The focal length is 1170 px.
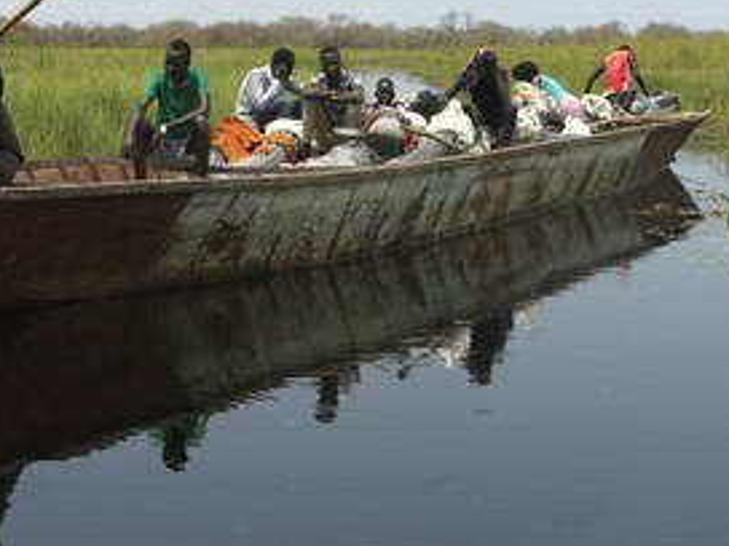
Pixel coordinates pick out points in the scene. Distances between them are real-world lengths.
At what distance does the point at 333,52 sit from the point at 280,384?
4.61 m

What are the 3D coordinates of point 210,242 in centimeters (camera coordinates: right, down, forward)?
(-103, -21, 773)

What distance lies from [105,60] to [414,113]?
1180 centimetres

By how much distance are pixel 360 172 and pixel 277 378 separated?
98.5 inches

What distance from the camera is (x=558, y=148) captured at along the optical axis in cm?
1123

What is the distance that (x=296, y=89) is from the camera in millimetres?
10119

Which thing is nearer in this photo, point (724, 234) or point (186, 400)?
point (186, 400)

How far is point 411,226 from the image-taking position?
9.84 meters

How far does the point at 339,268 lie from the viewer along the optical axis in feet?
30.2

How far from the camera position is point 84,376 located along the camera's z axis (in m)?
6.26

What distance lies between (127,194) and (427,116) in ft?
15.6

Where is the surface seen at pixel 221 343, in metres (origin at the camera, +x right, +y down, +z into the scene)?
(-0.87, 0.43, 7.05)

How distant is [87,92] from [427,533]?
9.08 metres

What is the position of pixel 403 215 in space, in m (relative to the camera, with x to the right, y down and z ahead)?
(0.31, -0.47, 9.56)

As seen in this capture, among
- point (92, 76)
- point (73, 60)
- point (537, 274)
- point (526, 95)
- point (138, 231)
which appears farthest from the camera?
point (73, 60)

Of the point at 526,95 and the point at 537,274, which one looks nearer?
the point at 537,274

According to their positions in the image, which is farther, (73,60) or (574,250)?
(73,60)

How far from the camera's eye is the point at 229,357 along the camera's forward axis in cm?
679

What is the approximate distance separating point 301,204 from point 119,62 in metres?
12.9

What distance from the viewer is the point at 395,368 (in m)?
6.65

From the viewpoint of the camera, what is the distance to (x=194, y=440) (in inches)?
212

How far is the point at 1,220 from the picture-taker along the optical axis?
6267mm

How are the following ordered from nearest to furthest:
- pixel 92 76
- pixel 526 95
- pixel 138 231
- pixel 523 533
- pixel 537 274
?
pixel 523 533 < pixel 138 231 < pixel 537 274 < pixel 526 95 < pixel 92 76
